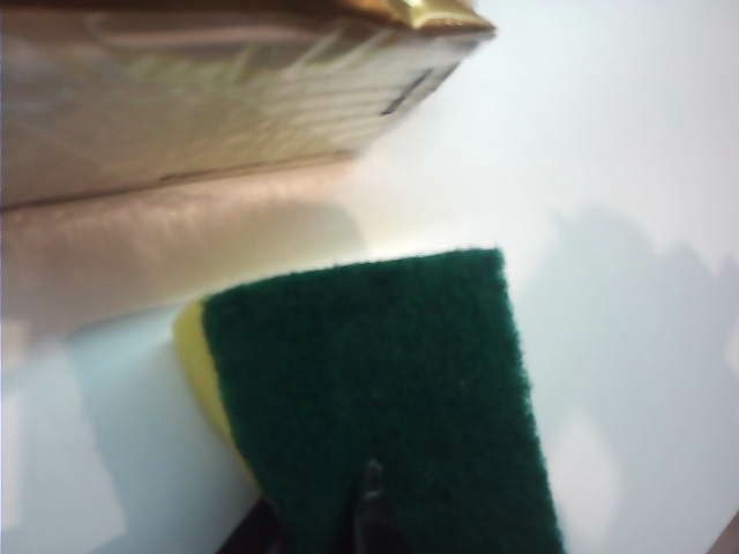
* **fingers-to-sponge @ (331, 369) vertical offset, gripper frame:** up 0.02 metres
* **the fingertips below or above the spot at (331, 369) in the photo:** below
